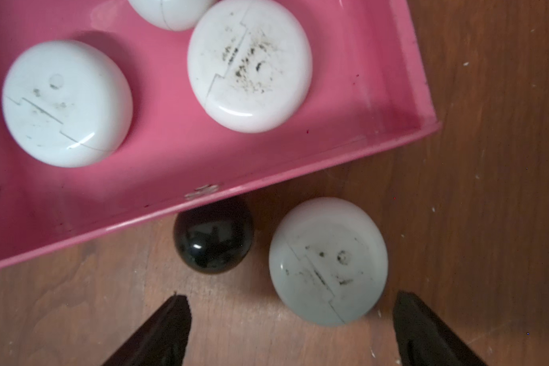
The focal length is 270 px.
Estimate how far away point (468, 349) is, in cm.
7.1
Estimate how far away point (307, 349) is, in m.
0.129
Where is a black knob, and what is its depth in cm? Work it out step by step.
Location: (212, 228)
Opposite edges: (177, 249), (253, 227)
Size in the image = √((253 − 177)² + (249 − 227)²) = 79 px
Physical size ≈ 2.9 cm
Depth = focal length × physical size / size in the image = 270 × 2.9 / 79 = 9.9 cm
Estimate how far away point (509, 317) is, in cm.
12.3
